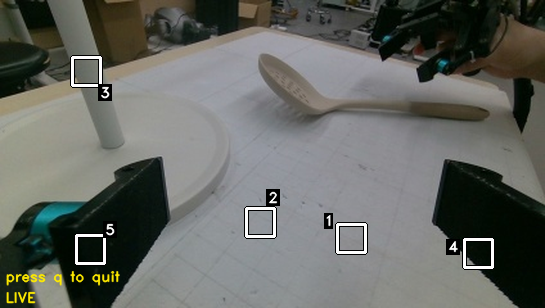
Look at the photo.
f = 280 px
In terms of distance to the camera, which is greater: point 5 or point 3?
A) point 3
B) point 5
A) point 3
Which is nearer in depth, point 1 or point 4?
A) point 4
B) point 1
A) point 4
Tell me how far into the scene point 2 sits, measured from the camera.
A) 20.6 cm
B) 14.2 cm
A) 20.6 cm
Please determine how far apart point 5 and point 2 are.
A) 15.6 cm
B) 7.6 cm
A) 15.6 cm
